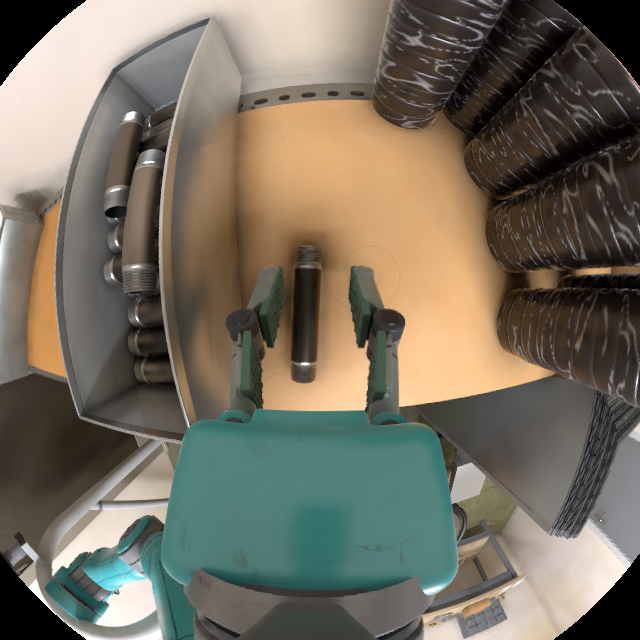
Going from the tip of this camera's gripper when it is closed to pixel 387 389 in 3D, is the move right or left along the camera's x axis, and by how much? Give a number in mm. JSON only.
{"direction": "right", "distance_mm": 26}

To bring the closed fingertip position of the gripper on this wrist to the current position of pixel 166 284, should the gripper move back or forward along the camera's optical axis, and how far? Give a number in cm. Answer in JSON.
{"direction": "back", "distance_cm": 4.4}

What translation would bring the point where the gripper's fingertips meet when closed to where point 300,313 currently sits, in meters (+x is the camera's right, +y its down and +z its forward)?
(-0.012, 0.009, 0.032)

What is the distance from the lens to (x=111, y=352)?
15.3 cm

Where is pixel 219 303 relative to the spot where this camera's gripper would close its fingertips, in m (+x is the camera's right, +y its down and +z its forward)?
(-0.064, 0.003, 0.013)

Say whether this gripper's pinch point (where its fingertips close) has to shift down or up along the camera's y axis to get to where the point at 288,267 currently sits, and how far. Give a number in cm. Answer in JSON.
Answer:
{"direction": "up", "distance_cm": 2.8}

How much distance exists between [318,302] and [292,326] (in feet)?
0.084

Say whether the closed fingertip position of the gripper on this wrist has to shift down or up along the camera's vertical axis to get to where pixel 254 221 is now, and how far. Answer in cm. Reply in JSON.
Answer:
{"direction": "up", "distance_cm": 6.8}

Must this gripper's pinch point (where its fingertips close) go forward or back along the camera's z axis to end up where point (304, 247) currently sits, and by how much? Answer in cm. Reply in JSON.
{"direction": "forward", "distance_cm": 2.9}

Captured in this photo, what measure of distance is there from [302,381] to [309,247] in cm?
9.8

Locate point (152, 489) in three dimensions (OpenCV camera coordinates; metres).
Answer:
(-0.937, 0.948, 0.859)

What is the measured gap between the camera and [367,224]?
0.179 metres

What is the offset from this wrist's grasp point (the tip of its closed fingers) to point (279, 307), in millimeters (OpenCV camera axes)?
(-21, 7, -1)

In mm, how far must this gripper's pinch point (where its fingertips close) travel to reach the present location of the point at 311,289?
32

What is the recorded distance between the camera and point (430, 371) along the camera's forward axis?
0.189 meters

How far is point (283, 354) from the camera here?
0.633ft

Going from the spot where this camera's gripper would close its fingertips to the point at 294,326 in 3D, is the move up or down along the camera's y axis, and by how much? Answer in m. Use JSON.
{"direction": "down", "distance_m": 0.019}

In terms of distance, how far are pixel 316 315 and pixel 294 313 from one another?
0.016 meters

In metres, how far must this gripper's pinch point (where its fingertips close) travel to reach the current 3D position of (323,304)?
0.052

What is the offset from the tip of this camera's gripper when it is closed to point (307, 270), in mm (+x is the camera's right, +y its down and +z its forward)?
(-7, -21, 29)
